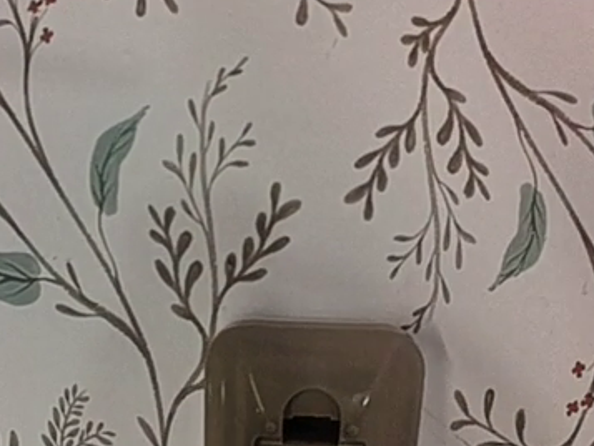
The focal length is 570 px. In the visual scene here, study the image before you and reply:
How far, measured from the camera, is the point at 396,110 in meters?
0.13

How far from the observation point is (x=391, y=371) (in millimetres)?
124

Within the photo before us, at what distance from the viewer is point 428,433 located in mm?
135

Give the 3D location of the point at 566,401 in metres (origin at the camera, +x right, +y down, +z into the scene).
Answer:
(0.072, 0.046, 0.133)

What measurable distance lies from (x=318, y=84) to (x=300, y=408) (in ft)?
0.25

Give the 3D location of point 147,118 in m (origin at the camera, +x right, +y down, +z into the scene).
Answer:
(-0.037, -0.026, 0.137)

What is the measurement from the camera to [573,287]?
0.436ft

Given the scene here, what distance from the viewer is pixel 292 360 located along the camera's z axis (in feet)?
0.41

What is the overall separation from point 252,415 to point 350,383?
24 mm

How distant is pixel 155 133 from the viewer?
0.448ft

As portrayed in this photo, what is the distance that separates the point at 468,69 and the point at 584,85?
3.2 cm

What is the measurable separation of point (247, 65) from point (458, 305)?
0.255 feet

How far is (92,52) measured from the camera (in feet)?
0.45

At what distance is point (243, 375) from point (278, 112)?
0.06m

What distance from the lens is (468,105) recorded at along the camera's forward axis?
0.438 feet

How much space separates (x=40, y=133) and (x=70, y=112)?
10 mm

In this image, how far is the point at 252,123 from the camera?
13.6 centimetres

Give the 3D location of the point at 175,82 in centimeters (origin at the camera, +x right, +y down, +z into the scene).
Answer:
(-3.0, -3.5, 13.6)
